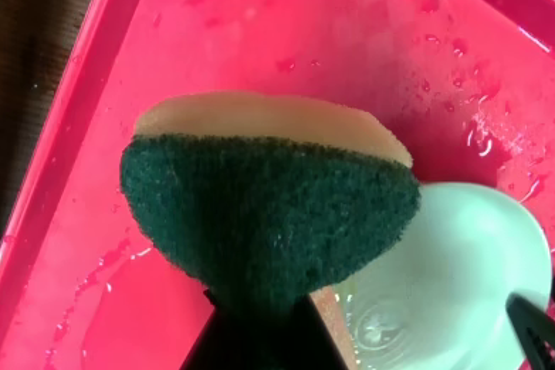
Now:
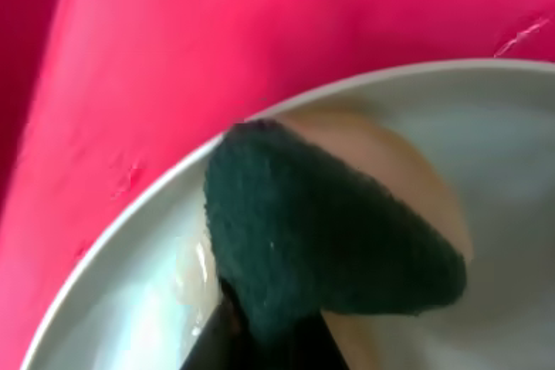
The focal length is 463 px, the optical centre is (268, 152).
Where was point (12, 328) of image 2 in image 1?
[72, 227]
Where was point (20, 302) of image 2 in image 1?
[78, 212]
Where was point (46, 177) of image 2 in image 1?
[101, 141]
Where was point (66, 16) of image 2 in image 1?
[122, 51]
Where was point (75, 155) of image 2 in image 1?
[120, 129]
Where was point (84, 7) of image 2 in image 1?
[133, 47]
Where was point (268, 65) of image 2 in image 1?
[233, 85]
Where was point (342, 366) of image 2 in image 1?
on the gripper
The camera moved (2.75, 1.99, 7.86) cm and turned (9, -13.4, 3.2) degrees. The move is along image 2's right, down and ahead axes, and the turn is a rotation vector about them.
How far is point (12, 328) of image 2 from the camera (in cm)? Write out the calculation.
Match in image 1: (72, 227)
Lens distortion: small
Corrected for the turn = (72, 227) rotated by (-9, 13.4, -3.2) degrees = (192, 304)
Parallax in x = 192 - 12 = 180 px
Pixels from centre = 192 - 268 = -76 px
Depth = (focal length · move right - pixels from centre · move ahead) / parallax = (463 · 2.75 - (-76) · 7.86) / 180 = (1273.25 - (-597.36)) / 180 = 1870.61 / 180 = 10.4 cm
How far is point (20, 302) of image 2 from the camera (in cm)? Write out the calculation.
Match in image 1: (78, 212)
Lens distortion: small
Corrected for the turn = (78, 212) rotated by (-9, 13.4, -3.2) degrees = (197, 289)
Parallax in x = 197 - 20 = 177 px
Pixels from centre = 197 - 268 = -71 px
Depth = (focal length · move right - pixels from centre · move ahead) / parallax = (463 · 2.75 - (-71) · 7.86) / 177 = (1273.25 - (-558.06)) / 177 = 1831.31 / 177 = 10.3 cm
